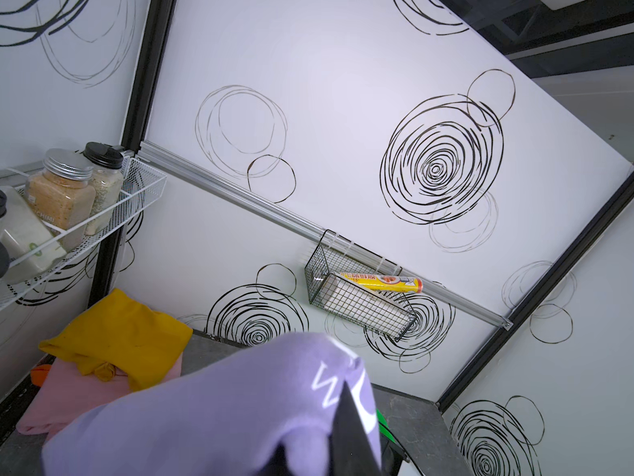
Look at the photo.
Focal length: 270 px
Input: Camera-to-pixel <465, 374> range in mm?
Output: 999 mm
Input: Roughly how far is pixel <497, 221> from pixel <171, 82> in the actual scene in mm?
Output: 900 mm
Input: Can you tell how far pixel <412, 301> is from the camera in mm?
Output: 880 mm
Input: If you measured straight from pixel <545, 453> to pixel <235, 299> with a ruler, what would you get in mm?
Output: 941 mm
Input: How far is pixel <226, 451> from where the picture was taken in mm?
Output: 69 mm
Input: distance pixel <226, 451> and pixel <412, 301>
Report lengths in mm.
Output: 888 mm
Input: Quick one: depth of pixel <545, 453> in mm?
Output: 727 mm
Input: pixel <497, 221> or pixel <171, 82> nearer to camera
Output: Pixel <171, 82>
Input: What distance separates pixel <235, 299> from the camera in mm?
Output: 802 mm
